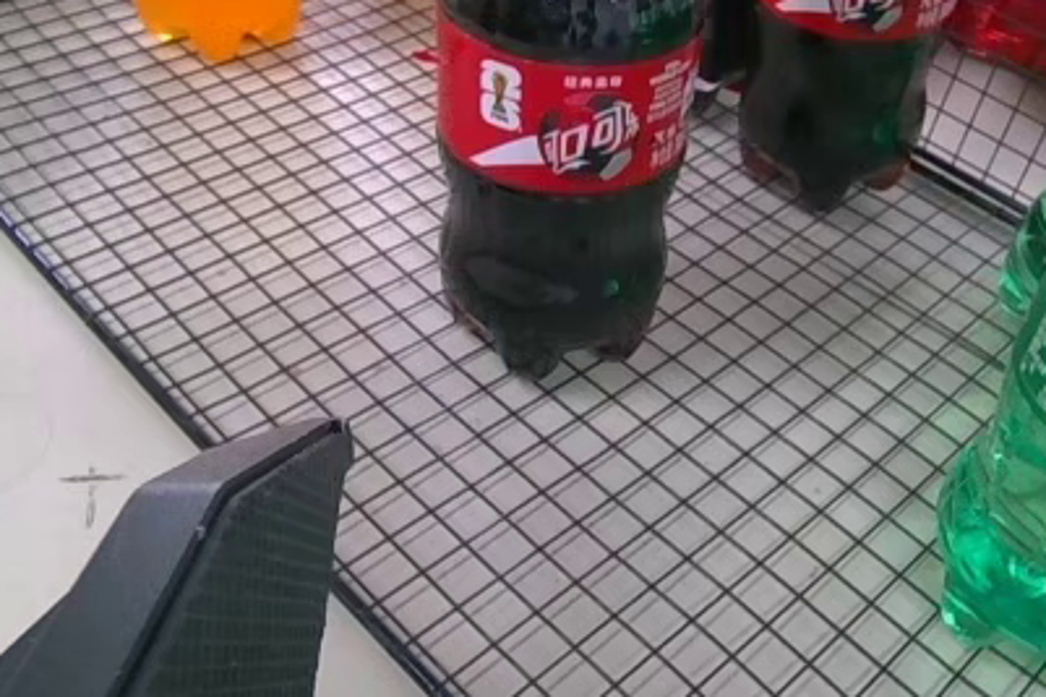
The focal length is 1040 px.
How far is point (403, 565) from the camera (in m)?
0.245
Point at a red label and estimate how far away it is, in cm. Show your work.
Location: (536, 126)
Edge pixels: (440, 99), (686, 122)
Size in pixels = √((686 - 440)² + (122 - 99)²) = 247 px
Actual size ≈ 5.7 cm
Distance = focal length × actual size / size in pixels = 1040 × 5.7 / 247 = 24.0 cm
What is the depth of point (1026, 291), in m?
0.317
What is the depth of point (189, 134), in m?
0.351
